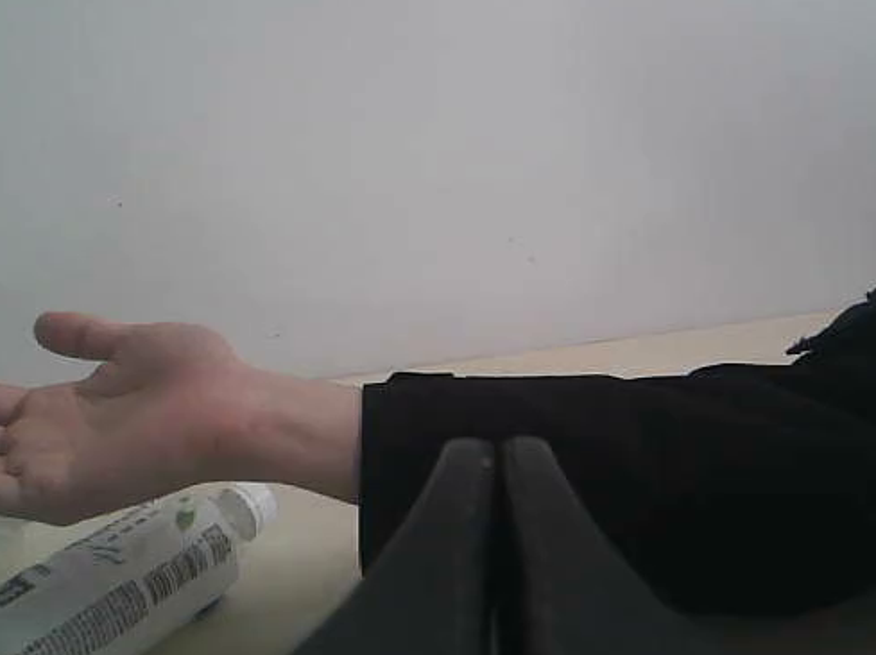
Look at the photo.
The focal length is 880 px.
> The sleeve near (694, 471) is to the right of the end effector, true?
Yes.
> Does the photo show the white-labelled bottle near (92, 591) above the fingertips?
No.
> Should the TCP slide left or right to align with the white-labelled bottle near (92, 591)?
Left.
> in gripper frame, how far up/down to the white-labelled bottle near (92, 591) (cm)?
Down by 21.2 centimetres.
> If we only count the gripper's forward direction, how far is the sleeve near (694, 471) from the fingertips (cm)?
19.5 centimetres.
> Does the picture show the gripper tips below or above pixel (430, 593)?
Above.
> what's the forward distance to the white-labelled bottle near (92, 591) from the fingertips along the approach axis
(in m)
0.230 metres.
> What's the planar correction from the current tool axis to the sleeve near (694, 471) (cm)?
Right by 8.1 centimetres, down by 12.6 centimetres.
